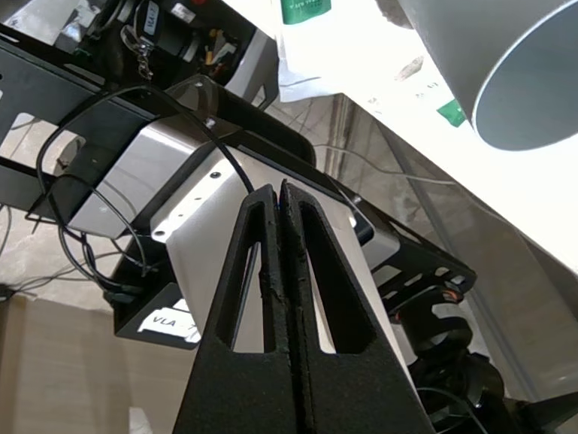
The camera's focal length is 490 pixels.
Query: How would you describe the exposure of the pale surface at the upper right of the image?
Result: Very bright, overexposed
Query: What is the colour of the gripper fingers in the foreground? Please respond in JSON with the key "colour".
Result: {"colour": "black"}
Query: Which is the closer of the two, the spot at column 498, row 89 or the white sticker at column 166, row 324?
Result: The spot at column 498, row 89.
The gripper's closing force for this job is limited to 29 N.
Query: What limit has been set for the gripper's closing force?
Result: 29 N
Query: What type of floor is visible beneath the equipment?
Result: A tiled floor
